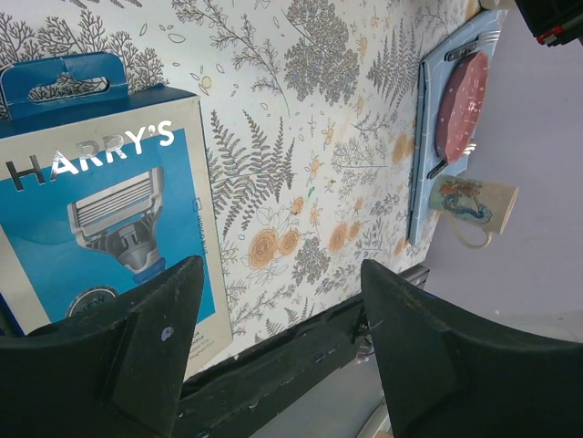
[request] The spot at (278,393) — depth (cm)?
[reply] 46.5
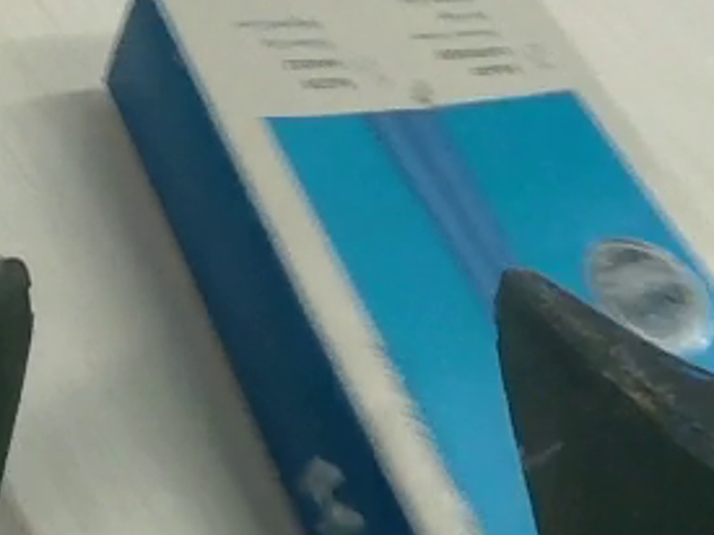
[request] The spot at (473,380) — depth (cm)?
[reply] 18.0
